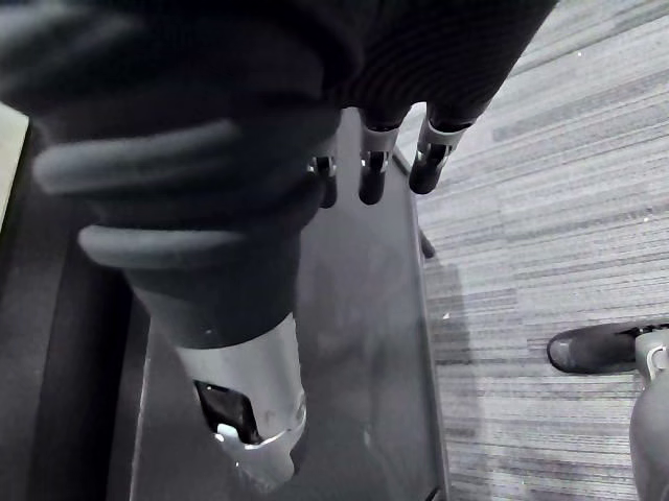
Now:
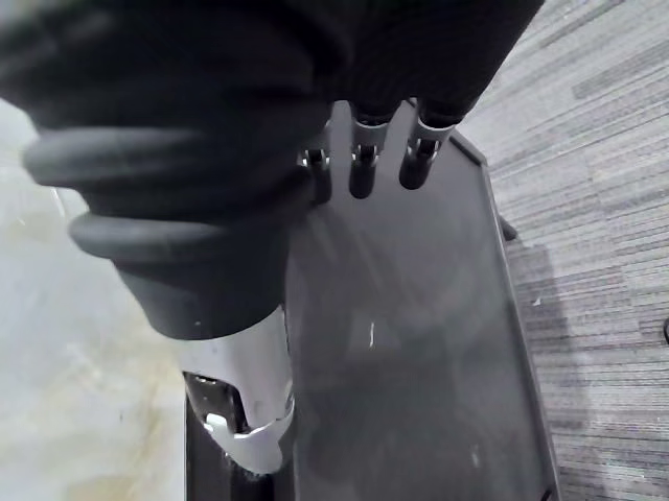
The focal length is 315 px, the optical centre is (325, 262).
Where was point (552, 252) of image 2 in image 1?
[462, 272]
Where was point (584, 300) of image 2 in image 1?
[485, 316]
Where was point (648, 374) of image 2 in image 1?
[532, 387]
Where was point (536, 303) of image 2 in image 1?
[445, 316]
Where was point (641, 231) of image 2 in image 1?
[534, 260]
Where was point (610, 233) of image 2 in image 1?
[510, 259]
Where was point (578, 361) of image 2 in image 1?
[476, 372]
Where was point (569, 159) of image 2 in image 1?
[483, 191]
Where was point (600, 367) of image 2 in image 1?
[493, 379]
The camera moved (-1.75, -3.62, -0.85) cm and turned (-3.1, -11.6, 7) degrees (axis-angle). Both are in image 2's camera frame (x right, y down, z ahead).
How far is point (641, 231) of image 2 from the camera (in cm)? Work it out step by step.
Match in image 1: (534, 260)
Lens distortion: small
With the camera's turn undone = (534, 260) rotated by (3.1, 11.6, -7) degrees = (640, 206)
Disparity in y = 206 - 231 = -25 px
Pixels from centre = 206 - 262 = -56 px
Depth = (focal length * move down - pixels from centre * move ahead) / disparity = (315 * (-3.62) - (-56) * (-0.85)) / (-25) = (-1140.3 - 47.6) / (-25) = -1187.9 / (-25) = 47.5 cm
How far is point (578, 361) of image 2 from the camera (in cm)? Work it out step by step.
Match in image 1: (476, 372)
Lens distortion: small
With the camera's turn undone = (476, 372) rotated by (3.1, 11.6, -7) degrees = (574, 341)
Disparity in y = 341 - 361 = -20 px
Pixels from centre = 341 - 262 = 79 px
Depth = (focal length * move down - pixels from centre * move ahead) / disparity = (315 * (-3.62) - 79 * (-0.85)) / (-20) = (-1140.3 - (-67.15)) / (-20) = -1073.15 / (-20) = 53.7 cm
